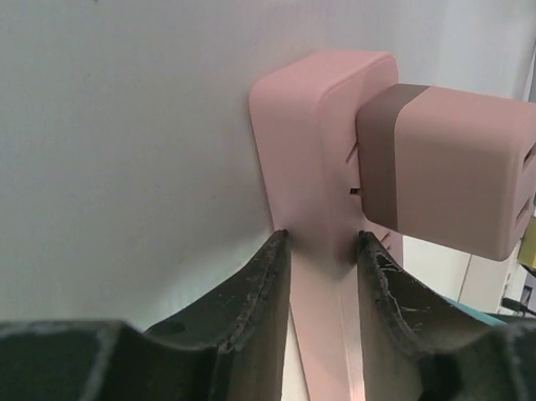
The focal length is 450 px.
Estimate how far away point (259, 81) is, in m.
0.13
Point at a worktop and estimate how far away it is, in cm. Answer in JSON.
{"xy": [36, 91], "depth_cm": 8.5}
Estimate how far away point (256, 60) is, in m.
0.13
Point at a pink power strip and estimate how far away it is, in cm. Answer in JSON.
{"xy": [310, 111], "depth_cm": 11.6}
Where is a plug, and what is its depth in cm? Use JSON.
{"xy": [453, 169], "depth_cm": 11.7}
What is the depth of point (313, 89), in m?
0.12
